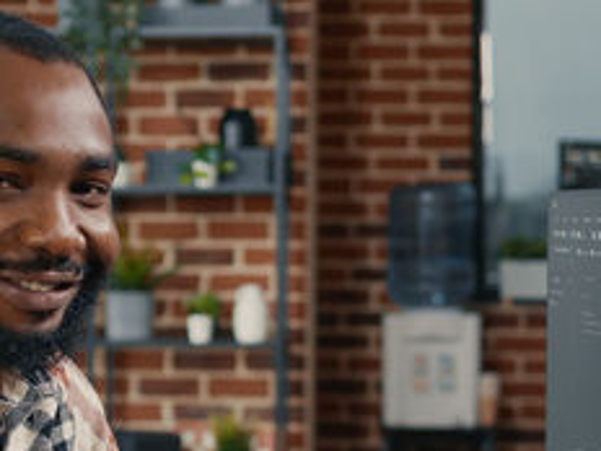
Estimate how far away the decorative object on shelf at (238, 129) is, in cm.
377.5
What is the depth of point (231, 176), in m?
3.786
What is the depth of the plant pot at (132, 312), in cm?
382.0
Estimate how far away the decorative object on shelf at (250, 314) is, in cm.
377.5
